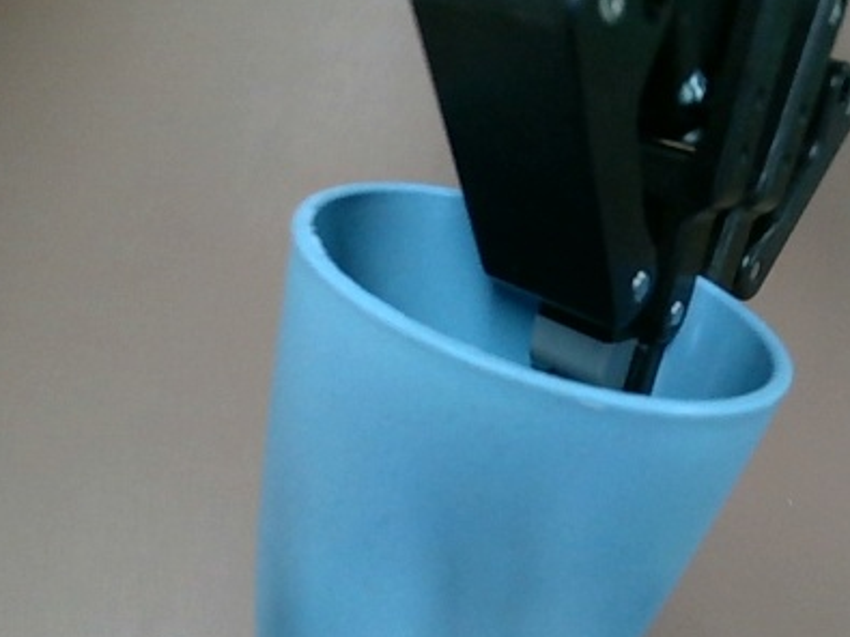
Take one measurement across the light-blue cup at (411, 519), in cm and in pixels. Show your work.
Physical size ~ 9.3 cm
Edge pixels: (266, 466), (658, 610)
Size in the image = sqrt((658 - 266)**2 + (610 - 466)**2) = 418 px
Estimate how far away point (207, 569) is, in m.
0.393
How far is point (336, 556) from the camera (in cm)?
17.6
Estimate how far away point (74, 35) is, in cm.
49.6
